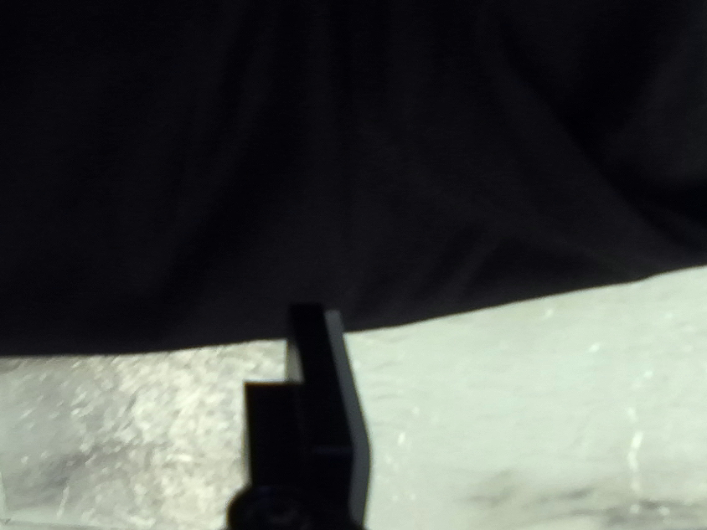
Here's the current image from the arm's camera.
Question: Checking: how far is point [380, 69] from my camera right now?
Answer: 9.2 inches.

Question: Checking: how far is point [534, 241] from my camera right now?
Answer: 9.3 inches.

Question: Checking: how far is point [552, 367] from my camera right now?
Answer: 9.9 inches.

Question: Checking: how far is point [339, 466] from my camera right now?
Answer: 4.2 inches.

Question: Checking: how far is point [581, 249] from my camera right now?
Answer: 9.0 inches.

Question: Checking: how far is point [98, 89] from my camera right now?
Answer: 9.8 inches.

